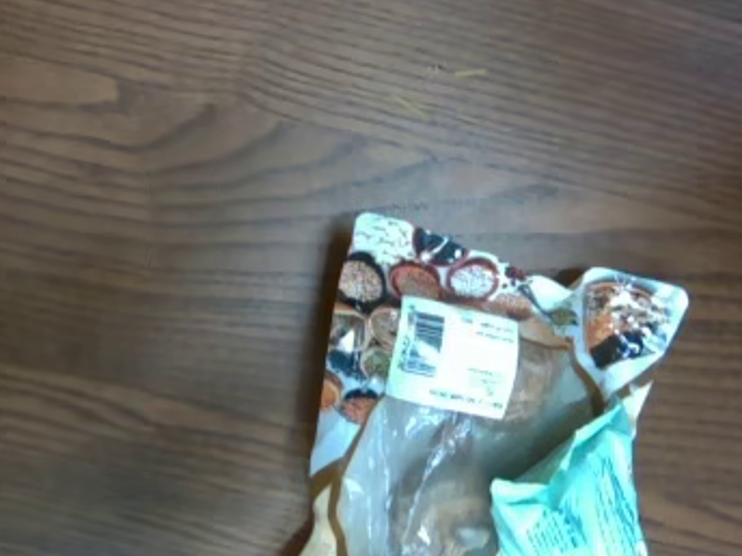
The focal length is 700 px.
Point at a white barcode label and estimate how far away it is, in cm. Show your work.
Pixel: (451, 371)
Opposite edges: (396, 346), (515, 370)
Span in pixels = sqrt((515 - 396)^2 + (370 - 346)^2) = 121 px
Real span: about 4.9 cm
Distance = focal length * real span / span in pixels = 700 * 4.9 / 121 = 28.3 cm
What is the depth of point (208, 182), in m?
0.289
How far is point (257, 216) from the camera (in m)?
0.292
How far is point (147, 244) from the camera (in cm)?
29.2
